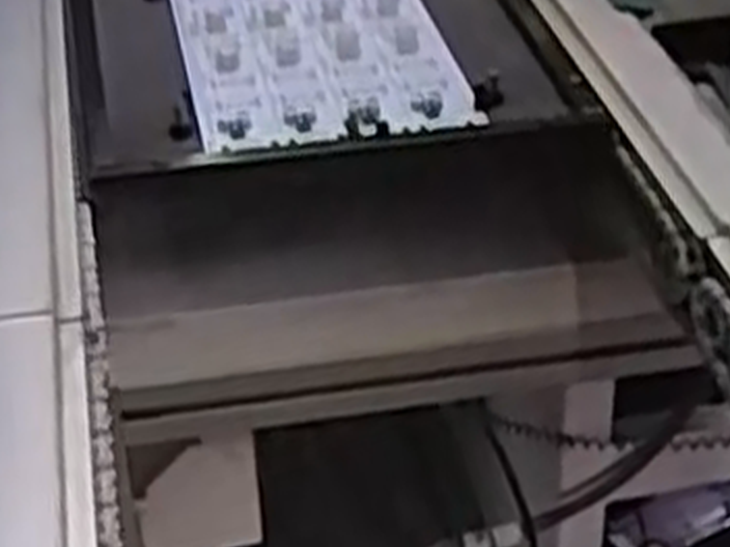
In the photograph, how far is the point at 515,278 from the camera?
2.593 feet

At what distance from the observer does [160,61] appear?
0.77m

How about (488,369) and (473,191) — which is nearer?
(473,191)

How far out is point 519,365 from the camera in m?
0.84

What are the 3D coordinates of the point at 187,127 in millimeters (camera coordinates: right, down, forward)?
(-78, -65, 680)

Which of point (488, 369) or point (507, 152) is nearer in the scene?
point (507, 152)

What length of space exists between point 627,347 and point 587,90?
0.636ft

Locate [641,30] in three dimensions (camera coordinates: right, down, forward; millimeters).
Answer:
(143, -126, 777)

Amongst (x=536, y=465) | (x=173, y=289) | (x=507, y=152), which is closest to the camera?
(x=507, y=152)

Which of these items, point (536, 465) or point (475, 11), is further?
point (536, 465)

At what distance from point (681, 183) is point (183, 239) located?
23.5cm

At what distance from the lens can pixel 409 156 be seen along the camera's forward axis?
679 millimetres

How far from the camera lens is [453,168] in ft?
2.24

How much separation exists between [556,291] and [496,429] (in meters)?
0.32

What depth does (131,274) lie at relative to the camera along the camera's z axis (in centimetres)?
74.8

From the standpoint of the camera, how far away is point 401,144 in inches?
26.67

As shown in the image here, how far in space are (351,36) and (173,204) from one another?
0.16 m

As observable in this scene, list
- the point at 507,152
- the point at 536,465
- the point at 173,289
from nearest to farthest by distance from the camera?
1. the point at 507,152
2. the point at 173,289
3. the point at 536,465

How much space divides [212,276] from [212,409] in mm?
86

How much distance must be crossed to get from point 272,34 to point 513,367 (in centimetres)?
22.5

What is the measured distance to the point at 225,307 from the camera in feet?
2.54

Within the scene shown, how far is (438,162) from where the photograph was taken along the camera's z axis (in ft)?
2.23

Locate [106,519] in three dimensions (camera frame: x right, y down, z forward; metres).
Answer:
(-0.131, 0.125, 0.782)
